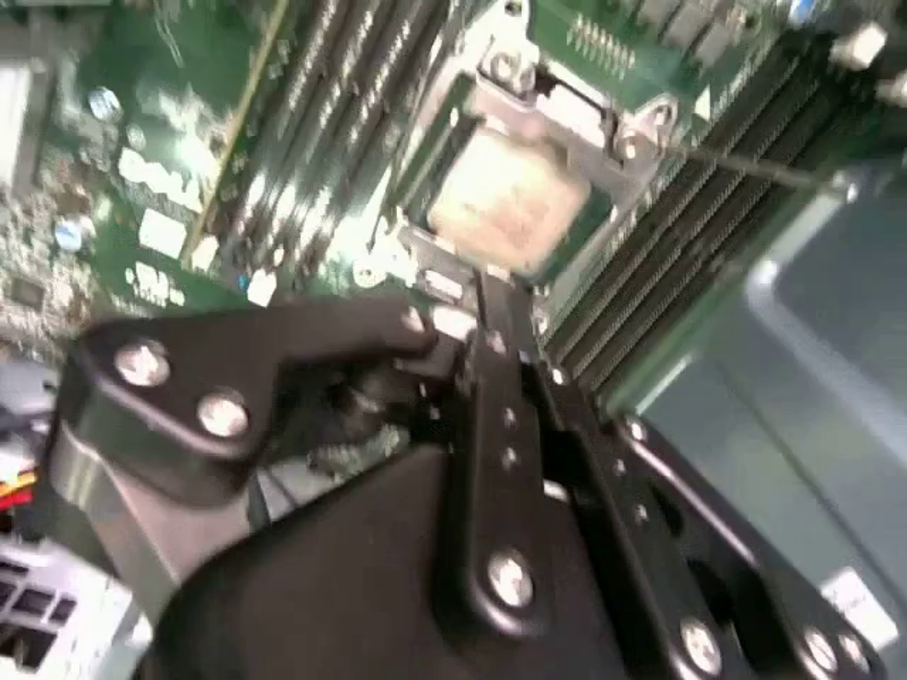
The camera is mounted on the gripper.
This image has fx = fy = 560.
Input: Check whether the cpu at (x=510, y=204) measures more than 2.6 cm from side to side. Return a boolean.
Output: True
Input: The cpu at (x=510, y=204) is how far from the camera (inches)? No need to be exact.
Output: I'd say 7 in.
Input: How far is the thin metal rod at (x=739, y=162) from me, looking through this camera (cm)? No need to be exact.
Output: Approximately 18 cm.
